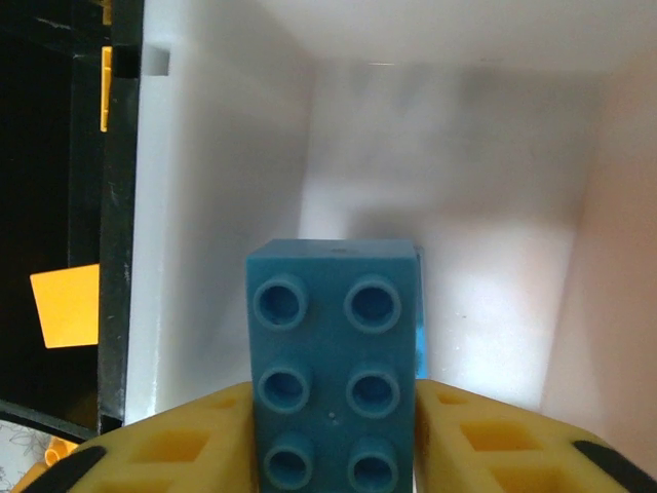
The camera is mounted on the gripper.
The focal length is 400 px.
- How far is the white tray located at <226, 205> from the blue lego located at <334, 348>? Roughly is fine.
- 6 cm
- Give an estimate of the distance between the spot at <621, 289> and the spot at <199, 433>. Roughly is fine.
- 14 cm
- For my depth test, please say which of the blue lego located at <334, 348> and the white tray located at <226, 205> is the farther object.
- the white tray
- I wonder if the spot at <621, 289> is further away from the camera than the spot at <183, 440>.
- yes
